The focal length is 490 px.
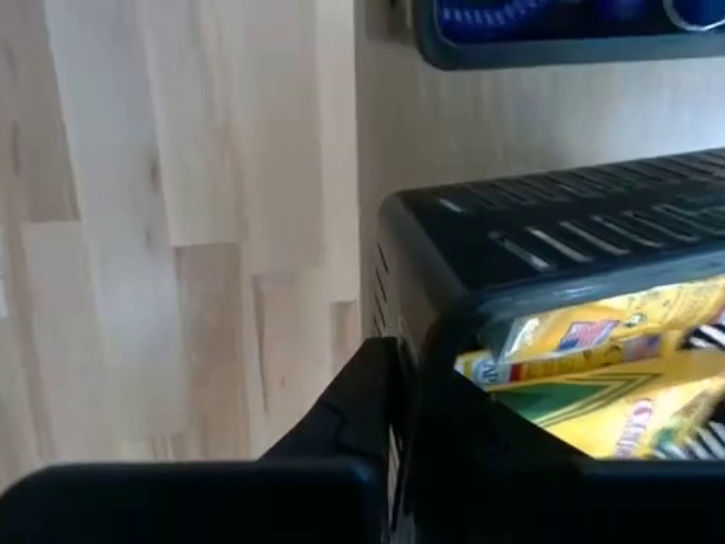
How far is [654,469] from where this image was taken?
0.117ft

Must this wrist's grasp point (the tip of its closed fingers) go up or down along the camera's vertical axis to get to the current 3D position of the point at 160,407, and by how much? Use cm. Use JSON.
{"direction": "down", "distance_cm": 6.5}

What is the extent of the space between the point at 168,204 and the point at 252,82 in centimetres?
8.3

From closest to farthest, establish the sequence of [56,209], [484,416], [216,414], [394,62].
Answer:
[484,416]
[394,62]
[56,209]
[216,414]

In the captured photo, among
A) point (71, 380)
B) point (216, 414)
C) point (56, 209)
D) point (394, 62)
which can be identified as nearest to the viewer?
point (394, 62)

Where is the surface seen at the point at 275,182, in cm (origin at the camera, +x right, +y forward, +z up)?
(-5.1, 28.6, 5.3)

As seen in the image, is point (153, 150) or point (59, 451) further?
point (59, 451)

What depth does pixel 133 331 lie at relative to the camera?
28.3 centimetres

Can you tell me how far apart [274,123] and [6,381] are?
210mm

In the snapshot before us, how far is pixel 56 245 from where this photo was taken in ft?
0.852

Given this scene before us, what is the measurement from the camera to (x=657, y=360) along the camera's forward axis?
13.0 centimetres

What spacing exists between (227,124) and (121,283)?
108 mm

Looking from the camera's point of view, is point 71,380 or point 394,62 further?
point 71,380

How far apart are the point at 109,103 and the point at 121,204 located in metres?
0.053

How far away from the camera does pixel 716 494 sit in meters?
0.036

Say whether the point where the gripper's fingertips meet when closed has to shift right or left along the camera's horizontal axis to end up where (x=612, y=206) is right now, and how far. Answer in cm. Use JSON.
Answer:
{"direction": "right", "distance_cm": 4.0}

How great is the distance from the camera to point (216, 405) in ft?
1.014

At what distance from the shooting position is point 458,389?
79 millimetres

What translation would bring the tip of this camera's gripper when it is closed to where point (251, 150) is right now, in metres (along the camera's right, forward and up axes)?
(-0.072, 0.169, 0.088)

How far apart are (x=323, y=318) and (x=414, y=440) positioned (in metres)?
0.236

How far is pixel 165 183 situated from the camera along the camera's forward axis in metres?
0.269

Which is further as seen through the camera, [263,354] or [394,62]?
[263,354]

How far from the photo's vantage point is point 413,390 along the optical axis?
3.24 inches

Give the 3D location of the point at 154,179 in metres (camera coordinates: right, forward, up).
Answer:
(-0.115, 0.266, 0.051)

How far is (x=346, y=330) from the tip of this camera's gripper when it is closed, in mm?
215

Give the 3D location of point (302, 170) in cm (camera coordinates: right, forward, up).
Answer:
(-3.5, 28.9, 6.0)

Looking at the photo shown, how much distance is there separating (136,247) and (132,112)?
0.238 feet
